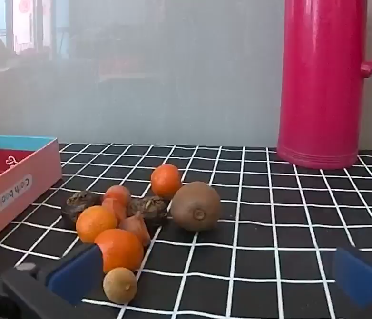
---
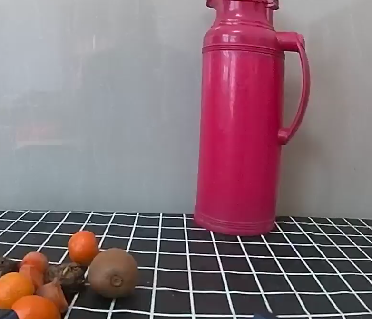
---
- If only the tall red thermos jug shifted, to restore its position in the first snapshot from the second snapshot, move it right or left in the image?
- right
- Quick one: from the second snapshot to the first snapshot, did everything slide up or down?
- up
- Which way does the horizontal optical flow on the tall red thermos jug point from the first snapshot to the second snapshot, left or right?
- left
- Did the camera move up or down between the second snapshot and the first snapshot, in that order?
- down
